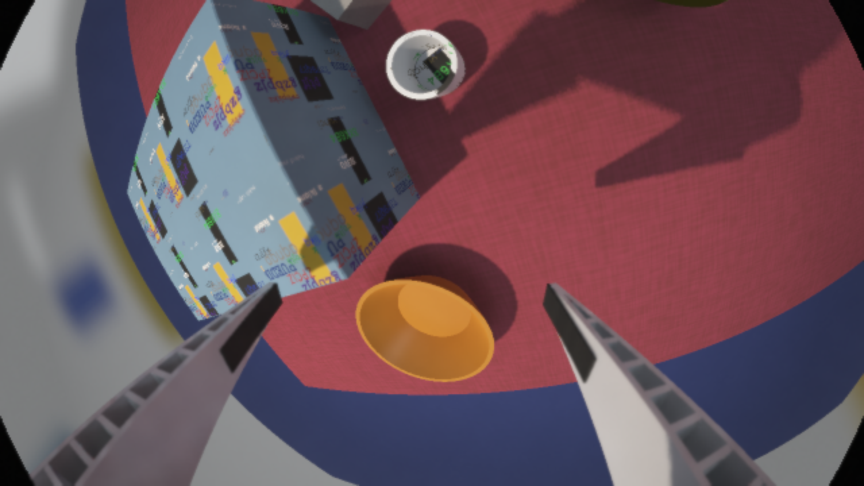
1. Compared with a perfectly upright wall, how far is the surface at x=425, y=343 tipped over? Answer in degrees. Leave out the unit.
31
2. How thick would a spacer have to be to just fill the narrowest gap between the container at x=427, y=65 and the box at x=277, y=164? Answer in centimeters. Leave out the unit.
3.0
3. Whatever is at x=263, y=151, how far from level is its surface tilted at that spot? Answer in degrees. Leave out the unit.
1
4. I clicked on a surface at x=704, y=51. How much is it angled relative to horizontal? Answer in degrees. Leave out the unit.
0
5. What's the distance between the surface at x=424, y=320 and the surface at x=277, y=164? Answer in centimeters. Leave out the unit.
18.9
